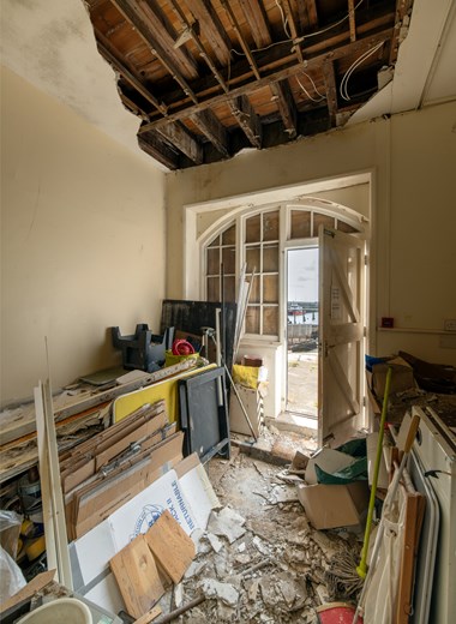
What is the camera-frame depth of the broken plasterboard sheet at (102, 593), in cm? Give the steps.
Opposite edges: (90, 582), (124, 623)
Actual span parallel to the image plane ≈ 26.5 cm
Span in pixels = √((124 - 90)² + (623 - 582)²) = 53 px
Focal length ≈ 270 px
Depth = focal length · actual span / span in pixels = 270 · 26.5 / 53 = 135.0 cm
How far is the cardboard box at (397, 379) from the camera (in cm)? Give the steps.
Opposite edges: (371, 387), (412, 370)
Actual span parallel to the image plane ≈ 29.2 cm
Span in pixels = √((412 - 371)² + (387 - 370)²) = 44 px
Depth = focal length · actual span / span in pixels = 270 · 29.2 / 44 = 179.2 cm
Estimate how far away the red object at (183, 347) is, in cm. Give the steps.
Opposite edges: (171, 349), (194, 349)
Actual span parallel to the image plane ≈ 23.8 cm
Span in pixels = 194 - 171 = 23 px
Depth = focal length · actual span / span in pixels = 270 · 23.8 / 23 = 279.4 cm
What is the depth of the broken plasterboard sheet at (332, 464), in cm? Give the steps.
Opposite edges: (305, 482), (351, 456)
Actual span parallel to the image plane ≈ 40.0 cm
Span in pixels = √((351 - 305)² + (482 - 456)²) = 53 px
Depth = focal length · actual span / span in pixels = 270 · 40.0 / 53 = 203.8 cm
